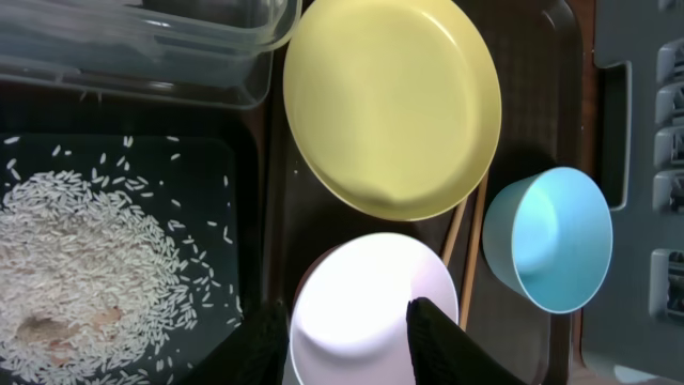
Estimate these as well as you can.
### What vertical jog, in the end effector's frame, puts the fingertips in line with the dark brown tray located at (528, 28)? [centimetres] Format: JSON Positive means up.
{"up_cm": 6.9}

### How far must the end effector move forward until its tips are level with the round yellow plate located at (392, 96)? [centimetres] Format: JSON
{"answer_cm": 21.3}

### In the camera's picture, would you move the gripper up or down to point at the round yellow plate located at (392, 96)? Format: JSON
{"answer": "up"}

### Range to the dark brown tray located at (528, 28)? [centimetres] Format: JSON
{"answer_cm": 33.5}

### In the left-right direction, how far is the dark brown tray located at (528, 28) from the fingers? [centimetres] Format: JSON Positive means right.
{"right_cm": 17.9}

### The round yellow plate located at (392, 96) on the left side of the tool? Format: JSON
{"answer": false}

